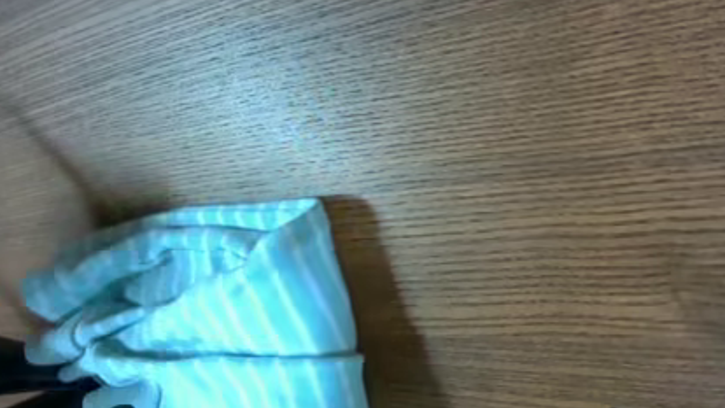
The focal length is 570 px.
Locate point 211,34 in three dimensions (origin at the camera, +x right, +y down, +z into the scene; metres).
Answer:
(-0.057, -0.064, 0.219)

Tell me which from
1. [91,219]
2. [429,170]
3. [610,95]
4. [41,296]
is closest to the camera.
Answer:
[610,95]

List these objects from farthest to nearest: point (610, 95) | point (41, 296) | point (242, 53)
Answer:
point (41, 296)
point (242, 53)
point (610, 95)

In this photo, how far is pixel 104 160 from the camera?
0.26m

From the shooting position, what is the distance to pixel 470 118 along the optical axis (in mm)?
178

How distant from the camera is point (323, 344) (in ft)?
0.64

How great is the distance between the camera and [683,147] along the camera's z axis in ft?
0.50

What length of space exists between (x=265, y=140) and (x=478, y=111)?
83 mm

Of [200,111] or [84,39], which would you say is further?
[84,39]

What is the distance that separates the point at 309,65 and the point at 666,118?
0.12m

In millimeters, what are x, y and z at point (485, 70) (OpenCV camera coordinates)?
(38, -40, 173)

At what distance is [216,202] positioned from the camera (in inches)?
9.16

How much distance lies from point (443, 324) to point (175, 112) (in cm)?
13.6

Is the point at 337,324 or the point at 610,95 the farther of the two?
the point at 337,324

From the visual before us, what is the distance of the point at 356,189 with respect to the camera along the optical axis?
0.20 metres

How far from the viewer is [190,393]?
0.21 m

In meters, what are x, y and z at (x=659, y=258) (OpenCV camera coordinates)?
(0.085, 0.016, 0.158)

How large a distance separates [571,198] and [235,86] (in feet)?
0.42

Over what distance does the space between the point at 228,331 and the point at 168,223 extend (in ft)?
0.21

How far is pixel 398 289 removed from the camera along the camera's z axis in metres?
0.20

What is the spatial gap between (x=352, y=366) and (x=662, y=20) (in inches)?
5.67

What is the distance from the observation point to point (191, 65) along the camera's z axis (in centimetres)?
22.6

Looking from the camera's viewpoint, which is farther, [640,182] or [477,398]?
[477,398]
